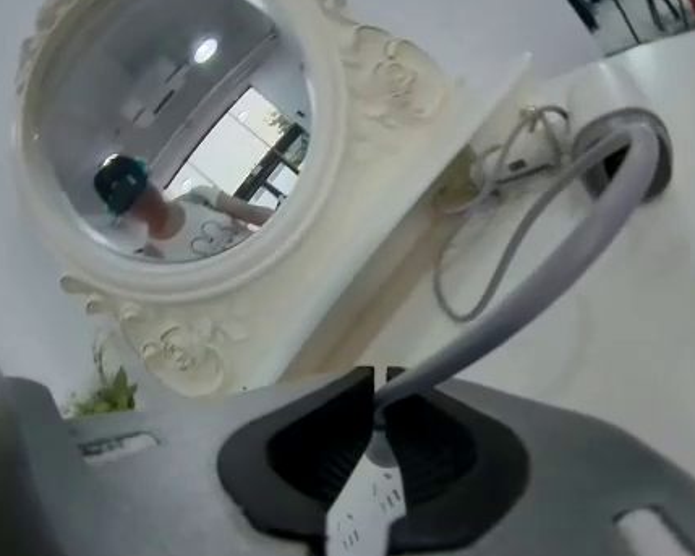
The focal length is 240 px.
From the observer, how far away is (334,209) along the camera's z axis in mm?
331

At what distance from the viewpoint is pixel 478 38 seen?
0.278m

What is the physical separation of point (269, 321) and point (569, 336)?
1.151ft

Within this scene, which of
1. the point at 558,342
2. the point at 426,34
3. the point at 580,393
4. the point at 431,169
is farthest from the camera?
the point at 426,34

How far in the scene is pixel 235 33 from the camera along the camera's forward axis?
2963mm

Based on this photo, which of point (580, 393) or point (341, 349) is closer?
point (580, 393)

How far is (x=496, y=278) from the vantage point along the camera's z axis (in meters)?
0.186

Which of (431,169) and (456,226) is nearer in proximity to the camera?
(431,169)

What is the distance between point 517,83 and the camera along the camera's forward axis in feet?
0.631

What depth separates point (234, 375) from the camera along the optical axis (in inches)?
14.52

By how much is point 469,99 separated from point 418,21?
16.2cm

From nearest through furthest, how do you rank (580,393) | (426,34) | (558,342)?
(580,393)
(558,342)
(426,34)

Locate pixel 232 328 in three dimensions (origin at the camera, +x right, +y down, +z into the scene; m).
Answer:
(-0.170, 0.076, 0.355)

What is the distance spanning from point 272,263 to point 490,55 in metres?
0.527

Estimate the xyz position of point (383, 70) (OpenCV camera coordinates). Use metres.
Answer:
(0.044, -0.301, 0.278)

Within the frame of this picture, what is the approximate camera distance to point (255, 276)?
1.095 ft

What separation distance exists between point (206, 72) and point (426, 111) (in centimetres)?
512.1

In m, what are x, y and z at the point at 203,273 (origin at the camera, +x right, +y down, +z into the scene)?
(-0.196, -0.003, 0.317)

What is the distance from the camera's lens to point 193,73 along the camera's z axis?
3.130 meters

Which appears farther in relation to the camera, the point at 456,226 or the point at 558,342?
the point at 456,226

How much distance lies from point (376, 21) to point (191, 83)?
5050 millimetres

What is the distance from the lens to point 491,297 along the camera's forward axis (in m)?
0.185

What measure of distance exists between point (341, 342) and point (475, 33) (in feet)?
1.965
